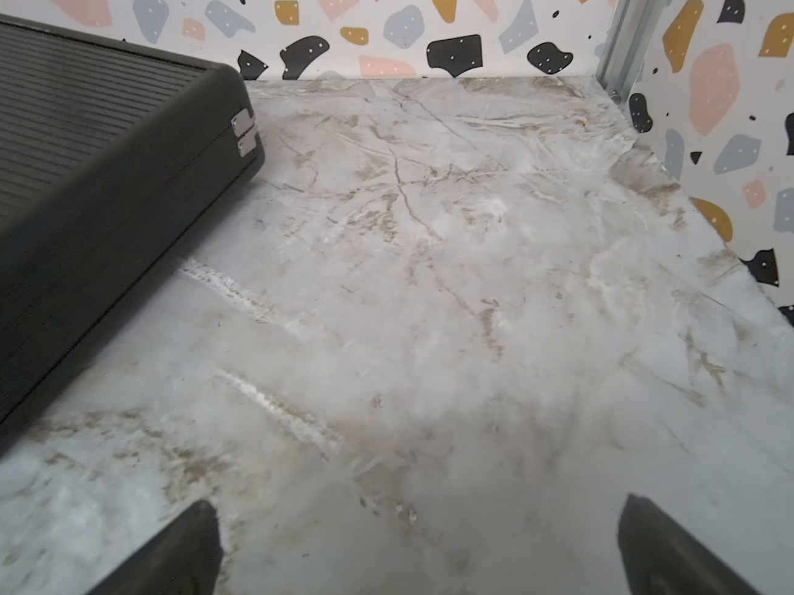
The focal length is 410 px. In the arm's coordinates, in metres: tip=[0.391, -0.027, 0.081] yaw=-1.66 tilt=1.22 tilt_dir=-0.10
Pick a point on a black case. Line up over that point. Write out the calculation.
Black case: at (6, 176)
Spot straight below the gripper: (421, 583)
Error right in the image ~ -0.172 m
Error up in the image ~ 0.116 m
Image right, in the arm's axes = (cos(yaw), sin(yaw)) = (cos(-1.66), sin(-1.66)) = (-0.089, -0.996)
Image up, in the arm's axes = (-sin(yaw), cos(yaw)) = (0.996, -0.089)
Move = error right * image right + error up * image up = -0.172 * (-0.089, -0.996) + 0.116 * (0.996, -0.089) = (0.131, 0.161) m
Target = tip + move = (0.391, -0.027) + (0.131, 0.161) = (0.522, 0.134) m
Length of the move = sqrt(0.131**2 + 0.161**2) = 0.208 m
Lined up to begin with (within 0.02 m)? 0.208 >= 0.02, so no
